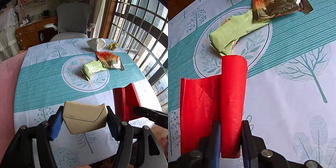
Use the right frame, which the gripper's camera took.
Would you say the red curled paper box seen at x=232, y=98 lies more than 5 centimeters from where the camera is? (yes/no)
yes

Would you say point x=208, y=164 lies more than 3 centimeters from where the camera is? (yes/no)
yes

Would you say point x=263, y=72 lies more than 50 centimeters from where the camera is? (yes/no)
no

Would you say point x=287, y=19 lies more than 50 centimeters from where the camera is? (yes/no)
no

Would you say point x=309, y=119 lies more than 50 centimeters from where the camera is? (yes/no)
no

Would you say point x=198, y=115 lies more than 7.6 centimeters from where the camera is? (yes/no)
yes

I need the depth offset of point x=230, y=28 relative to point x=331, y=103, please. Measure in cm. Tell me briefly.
Close to 9.8 centimeters.

